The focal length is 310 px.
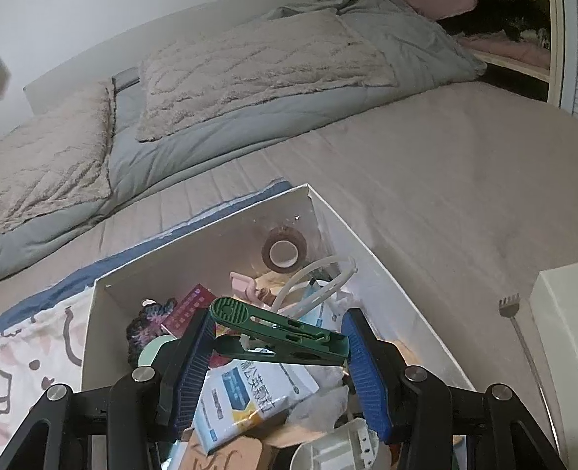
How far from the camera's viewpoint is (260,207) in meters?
0.299

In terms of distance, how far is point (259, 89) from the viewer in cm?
63.8

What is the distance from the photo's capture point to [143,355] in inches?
9.86

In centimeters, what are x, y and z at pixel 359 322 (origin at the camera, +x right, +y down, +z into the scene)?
(2.6, 3.3, 10.8)

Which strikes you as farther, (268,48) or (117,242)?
(268,48)

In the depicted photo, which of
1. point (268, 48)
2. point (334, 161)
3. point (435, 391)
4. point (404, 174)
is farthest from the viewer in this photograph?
point (268, 48)

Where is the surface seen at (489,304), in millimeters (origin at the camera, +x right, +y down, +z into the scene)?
(221, 76, 276)

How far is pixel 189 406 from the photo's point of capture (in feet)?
0.249

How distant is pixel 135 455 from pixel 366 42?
0.912 m

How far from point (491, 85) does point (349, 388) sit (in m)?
0.919

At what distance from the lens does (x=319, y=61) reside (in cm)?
65.7

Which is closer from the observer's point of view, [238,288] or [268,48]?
[238,288]

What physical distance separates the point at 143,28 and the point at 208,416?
105.4 cm

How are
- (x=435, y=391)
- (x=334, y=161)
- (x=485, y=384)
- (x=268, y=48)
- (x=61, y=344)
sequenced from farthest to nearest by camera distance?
(x=268, y=48), (x=334, y=161), (x=61, y=344), (x=485, y=384), (x=435, y=391)

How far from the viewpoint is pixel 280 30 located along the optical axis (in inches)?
27.21

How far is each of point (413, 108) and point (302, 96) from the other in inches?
10.99

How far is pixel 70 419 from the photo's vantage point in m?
0.052

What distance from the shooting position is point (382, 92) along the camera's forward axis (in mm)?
681

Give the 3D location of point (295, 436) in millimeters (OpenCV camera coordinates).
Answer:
(5, 134, 171)

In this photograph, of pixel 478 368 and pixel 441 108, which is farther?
pixel 441 108

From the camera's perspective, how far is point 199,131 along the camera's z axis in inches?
24.85

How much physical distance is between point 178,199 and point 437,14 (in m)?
0.974

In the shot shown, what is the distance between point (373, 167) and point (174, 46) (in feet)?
2.214
